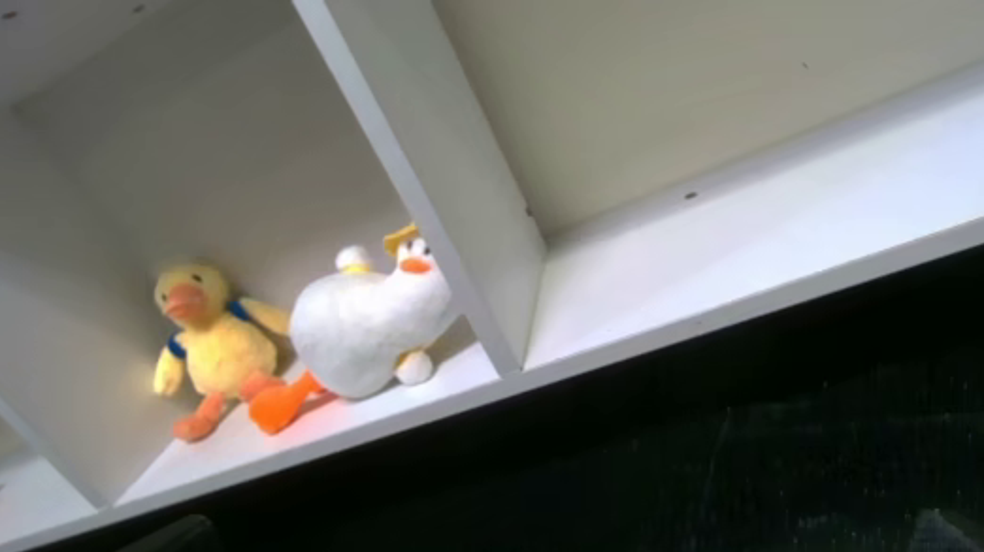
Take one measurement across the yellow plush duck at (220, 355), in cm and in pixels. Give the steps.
Real size ≈ 11.3 cm
Opposite edges: (219, 421), (222, 276)
Size in pixels = √((222 − 219)² + (421 − 276)²) = 145 px
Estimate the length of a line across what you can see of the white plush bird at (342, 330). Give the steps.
Real size ≈ 7.3 cm
Opposite edges: (324, 278), (365, 394)
Size in pixels = √((365 − 324)² + (394 − 278)²) = 123 px
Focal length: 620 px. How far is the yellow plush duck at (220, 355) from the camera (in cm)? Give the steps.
Distance from the camera = focal length × real size ÷ size in pixels = 620 × 11.3 ÷ 145 = 48.3 cm
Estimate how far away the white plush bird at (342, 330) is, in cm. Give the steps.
Distance from the camera = focal length × real size ÷ size in pixels = 620 × 7.3 ÷ 123 = 36.8 cm
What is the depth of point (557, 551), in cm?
32.8
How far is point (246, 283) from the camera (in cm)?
50.5
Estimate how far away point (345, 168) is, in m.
0.450
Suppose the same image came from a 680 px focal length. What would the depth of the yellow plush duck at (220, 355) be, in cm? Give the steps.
Distance from the camera = focal length × real size ÷ size in pixels = 680 × 11.3 ÷ 145 = 53.0 cm
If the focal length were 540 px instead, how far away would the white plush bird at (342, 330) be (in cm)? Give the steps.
Distance from the camera = focal length × real size ÷ size in pixels = 540 × 7.3 ÷ 123 = 32.0 cm
